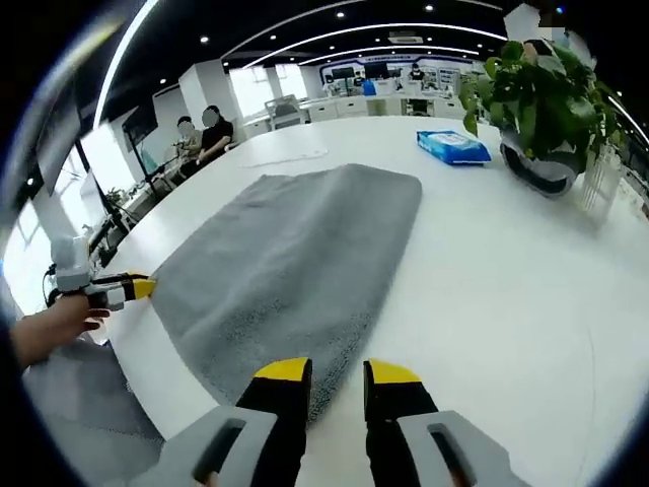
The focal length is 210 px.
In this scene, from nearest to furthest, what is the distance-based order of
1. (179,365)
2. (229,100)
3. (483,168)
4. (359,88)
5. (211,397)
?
(211,397)
(179,365)
(483,168)
(229,100)
(359,88)

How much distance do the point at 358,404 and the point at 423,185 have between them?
30.0cm

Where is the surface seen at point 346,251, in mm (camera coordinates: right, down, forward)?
(12, -9, 217)

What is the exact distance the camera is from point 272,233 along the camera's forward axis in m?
0.27

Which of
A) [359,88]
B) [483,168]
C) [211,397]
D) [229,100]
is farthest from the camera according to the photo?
[359,88]

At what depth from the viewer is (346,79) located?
3958 millimetres

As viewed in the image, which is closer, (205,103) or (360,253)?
(360,253)

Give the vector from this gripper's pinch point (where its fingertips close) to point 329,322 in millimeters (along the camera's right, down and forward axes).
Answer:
(-15, -6, 36)

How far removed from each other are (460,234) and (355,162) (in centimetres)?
27.7

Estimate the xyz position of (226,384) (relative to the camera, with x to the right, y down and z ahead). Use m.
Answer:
(-0.088, 0.101, 0.137)

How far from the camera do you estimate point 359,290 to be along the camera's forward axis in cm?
18.1

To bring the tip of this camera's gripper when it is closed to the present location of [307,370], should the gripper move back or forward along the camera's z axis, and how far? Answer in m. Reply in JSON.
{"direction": "back", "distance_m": 0.037}

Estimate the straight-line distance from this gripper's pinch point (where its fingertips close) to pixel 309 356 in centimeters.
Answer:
3.8

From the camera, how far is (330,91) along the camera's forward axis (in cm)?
427.2

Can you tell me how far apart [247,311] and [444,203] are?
10.52 inches

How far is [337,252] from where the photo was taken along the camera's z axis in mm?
217

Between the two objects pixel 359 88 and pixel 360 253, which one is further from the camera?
pixel 359 88

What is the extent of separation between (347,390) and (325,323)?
5.6cm

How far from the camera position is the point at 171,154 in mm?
1670

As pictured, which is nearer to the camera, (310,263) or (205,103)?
(310,263)

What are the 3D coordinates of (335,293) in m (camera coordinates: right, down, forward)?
(0.001, 0.029, 0.183)

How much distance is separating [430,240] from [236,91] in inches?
217.10

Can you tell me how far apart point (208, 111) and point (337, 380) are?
2609 mm

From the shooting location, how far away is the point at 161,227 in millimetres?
432

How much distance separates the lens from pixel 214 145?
71.13 inches

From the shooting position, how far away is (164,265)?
0.29 metres

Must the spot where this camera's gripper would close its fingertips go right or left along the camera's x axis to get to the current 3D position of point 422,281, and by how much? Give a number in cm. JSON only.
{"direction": "right", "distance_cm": 6.6}
